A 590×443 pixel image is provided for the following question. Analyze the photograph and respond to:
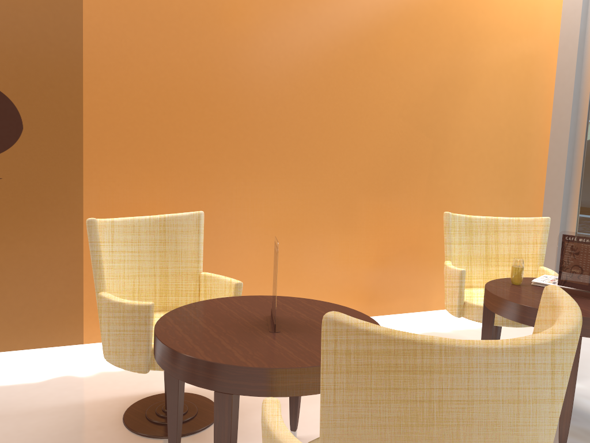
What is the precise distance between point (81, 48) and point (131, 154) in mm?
685

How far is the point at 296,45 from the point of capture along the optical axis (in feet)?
11.9

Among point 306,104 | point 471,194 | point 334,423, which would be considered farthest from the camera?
point 471,194

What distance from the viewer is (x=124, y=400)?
2.75 m

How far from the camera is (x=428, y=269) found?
4355 millimetres

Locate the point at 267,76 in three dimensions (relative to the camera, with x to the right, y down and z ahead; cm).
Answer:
(-20, -101, 357)

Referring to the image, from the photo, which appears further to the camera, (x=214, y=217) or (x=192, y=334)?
(x=214, y=217)

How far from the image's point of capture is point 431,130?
4192 millimetres

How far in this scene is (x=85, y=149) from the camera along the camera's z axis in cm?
315

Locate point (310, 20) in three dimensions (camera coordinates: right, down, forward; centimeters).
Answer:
(11, -144, 365)

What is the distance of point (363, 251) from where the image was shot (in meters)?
4.06

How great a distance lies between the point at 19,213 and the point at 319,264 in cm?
206

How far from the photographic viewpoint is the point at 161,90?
3291 millimetres

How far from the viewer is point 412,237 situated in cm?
425

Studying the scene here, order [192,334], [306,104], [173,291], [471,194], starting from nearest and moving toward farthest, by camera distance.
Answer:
[192,334]
[173,291]
[306,104]
[471,194]

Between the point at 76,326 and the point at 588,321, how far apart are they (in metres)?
2.88

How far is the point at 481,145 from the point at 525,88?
70 centimetres

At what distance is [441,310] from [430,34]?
2363 millimetres

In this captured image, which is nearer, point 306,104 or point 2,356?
point 2,356

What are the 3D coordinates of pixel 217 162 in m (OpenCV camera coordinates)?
(-0.53, -0.40, 3.50)

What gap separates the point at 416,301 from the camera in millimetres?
4342

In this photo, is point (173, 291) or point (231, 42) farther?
point (231, 42)

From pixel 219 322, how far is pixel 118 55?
78.9 inches
